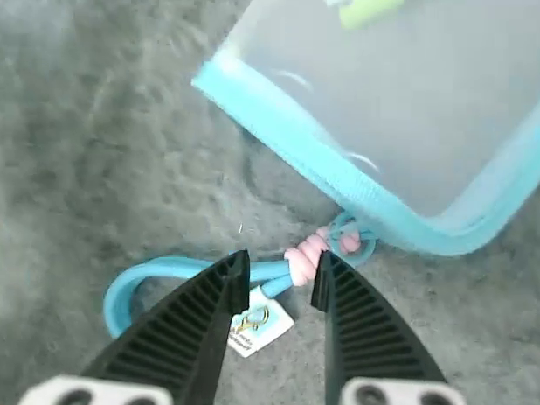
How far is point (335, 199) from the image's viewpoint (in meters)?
0.171

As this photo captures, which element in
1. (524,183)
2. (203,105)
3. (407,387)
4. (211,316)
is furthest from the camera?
(203,105)

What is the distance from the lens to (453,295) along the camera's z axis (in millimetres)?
166

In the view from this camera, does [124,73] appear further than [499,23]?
Yes

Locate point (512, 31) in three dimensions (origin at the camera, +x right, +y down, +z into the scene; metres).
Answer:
(0.101, -0.071, 0.162)

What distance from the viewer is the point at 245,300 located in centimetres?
12.5

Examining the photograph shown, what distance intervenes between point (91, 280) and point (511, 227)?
19.3cm

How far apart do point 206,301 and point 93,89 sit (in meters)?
0.139

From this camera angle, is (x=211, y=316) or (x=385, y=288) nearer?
(x=211, y=316)

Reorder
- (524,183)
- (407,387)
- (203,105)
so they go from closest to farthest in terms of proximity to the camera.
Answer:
1. (407,387)
2. (524,183)
3. (203,105)

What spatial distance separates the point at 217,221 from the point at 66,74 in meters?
0.106

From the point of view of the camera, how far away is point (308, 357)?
0.580ft

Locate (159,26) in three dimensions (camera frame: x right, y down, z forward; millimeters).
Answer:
(-53, -84, 190)

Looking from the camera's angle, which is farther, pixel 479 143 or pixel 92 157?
pixel 92 157

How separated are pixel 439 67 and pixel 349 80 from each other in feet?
0.123

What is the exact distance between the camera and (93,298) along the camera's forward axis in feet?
0.647

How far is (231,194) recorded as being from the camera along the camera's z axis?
0.184 metres

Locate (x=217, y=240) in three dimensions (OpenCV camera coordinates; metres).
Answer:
(-0.025, 0.018, 0.185)

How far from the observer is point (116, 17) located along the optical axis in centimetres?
19.4

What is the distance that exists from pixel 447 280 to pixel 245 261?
0.093 metres

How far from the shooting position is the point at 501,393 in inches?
6.40

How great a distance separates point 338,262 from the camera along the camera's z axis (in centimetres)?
12.5

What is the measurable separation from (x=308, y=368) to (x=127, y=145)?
0.135 m
